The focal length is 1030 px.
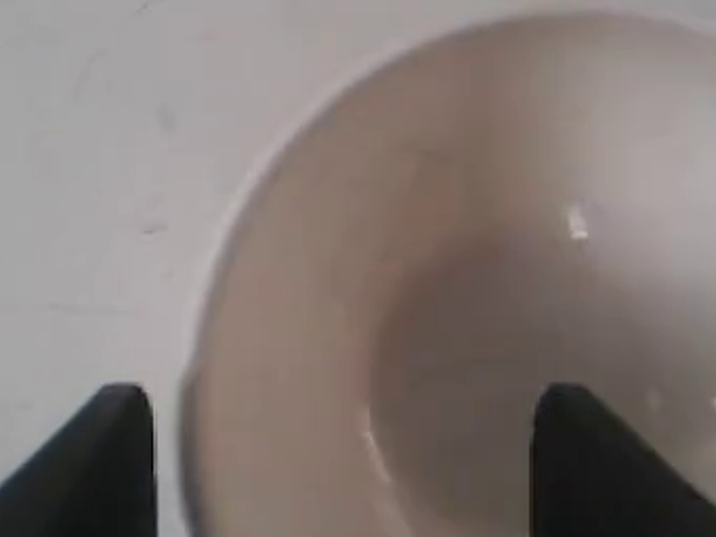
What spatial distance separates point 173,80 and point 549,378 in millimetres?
90

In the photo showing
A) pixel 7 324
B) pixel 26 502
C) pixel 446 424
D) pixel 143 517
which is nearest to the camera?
pixel 26 502

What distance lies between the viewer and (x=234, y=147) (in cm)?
18.7

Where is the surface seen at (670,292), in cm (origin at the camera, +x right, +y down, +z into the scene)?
(6.2, 0.5, 21.0)

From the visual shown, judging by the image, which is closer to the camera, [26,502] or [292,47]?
[26,502]

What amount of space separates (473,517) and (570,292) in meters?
0.046

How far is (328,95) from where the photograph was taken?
0.621 feet

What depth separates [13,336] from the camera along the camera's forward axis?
17.3cm

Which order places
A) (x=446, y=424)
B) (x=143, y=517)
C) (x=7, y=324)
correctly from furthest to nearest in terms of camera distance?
1. (x=446, y=424)
2. (x=7, y=324)
3. (x=143, y=517)

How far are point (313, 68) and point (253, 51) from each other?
0.012m

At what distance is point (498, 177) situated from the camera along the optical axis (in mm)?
199

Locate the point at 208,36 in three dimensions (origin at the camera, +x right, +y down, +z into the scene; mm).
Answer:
(-27, -43, 186)

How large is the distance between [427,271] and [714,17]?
0.088 m

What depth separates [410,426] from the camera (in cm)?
19.2

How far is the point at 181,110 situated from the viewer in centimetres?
18.4

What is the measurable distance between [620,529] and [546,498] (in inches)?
0.87

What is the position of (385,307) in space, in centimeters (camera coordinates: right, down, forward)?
(0.5, 0.7, 19.1)

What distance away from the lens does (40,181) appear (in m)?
0.176

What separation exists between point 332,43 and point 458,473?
0.274 ft

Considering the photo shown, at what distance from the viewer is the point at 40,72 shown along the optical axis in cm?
17.7

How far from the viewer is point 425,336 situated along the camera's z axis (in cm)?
19.3

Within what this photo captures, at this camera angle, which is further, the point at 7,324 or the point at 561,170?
the point at 561,170
